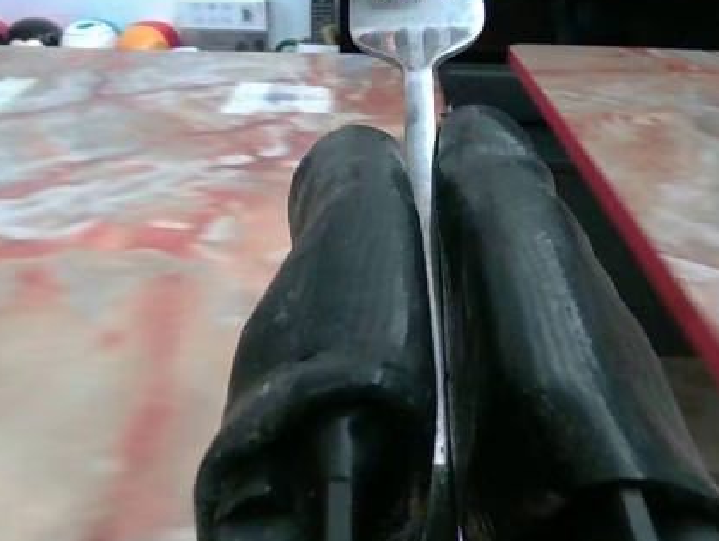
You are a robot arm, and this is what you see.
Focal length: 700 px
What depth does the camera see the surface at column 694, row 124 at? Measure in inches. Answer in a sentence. The distance between the lens and the surface at column 694, row 124 is 22.2 in.
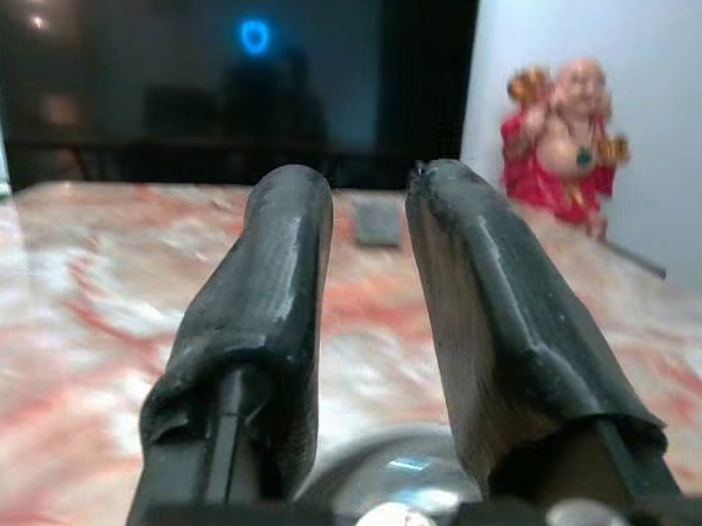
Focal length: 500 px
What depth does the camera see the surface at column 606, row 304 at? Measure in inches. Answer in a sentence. The distance between the lens and the surface at column 606, row 304 is 20.0 in.
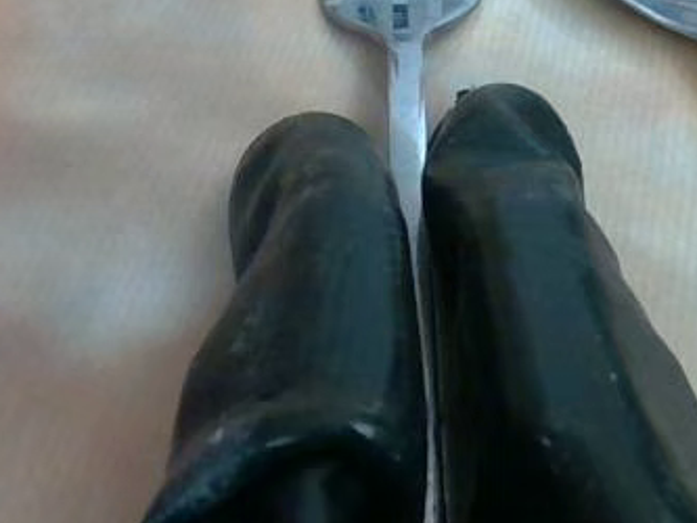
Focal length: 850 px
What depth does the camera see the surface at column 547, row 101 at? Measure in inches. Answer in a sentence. The distance between the lens and the surface at column 547, row 101 is 4.1 in.
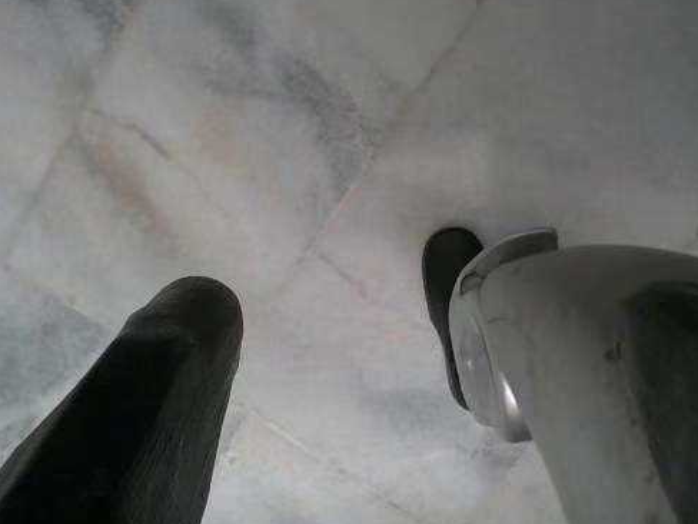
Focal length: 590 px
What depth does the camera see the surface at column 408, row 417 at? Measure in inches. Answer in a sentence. The distance between the lens and the surface at column 408, row 417 is 23.3 in.
